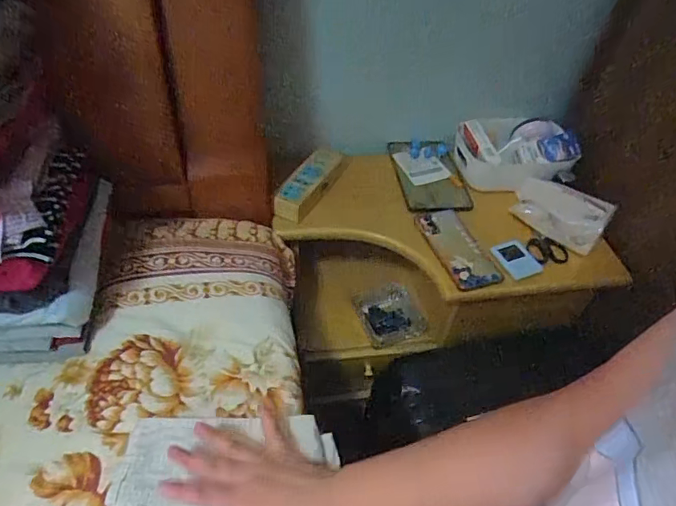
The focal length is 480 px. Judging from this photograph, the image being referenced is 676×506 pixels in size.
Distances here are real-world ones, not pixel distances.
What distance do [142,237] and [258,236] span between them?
6.48 inches

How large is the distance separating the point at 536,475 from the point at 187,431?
1.054ft

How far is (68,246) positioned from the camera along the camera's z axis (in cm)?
51.1

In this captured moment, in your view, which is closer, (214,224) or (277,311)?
(277,311)

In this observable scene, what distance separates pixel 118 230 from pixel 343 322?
15.75 inches

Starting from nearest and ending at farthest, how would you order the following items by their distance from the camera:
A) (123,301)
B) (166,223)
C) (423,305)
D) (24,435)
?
1. (24,435)
2. (123,301)
3. (166,223)
4. (423,305)

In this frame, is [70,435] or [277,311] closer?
[70,435]

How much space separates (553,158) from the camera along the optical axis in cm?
86.2

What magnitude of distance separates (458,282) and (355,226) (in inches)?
7.54

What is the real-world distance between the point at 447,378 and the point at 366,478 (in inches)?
19.80

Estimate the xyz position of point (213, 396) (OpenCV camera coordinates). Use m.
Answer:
(-0.141, 0.163, 0.540)

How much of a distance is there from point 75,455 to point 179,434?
0.369ft

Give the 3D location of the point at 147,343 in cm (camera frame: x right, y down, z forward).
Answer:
(-22.8, 10.9, 57.2)

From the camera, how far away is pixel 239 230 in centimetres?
73.2

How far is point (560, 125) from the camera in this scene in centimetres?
92.8

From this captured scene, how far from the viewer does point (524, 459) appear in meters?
0.355

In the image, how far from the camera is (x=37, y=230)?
461 mm

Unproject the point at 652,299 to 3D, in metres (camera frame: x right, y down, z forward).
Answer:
(0.530, 0.078, 0.805)

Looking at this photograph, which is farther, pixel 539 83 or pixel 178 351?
pixel 539 83

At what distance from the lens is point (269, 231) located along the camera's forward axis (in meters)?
0.745

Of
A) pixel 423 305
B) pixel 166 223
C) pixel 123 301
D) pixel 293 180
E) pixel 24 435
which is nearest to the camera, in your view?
pixel 24 435

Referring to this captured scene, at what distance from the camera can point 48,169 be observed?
1.665 feet

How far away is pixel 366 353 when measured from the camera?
0.831 metres
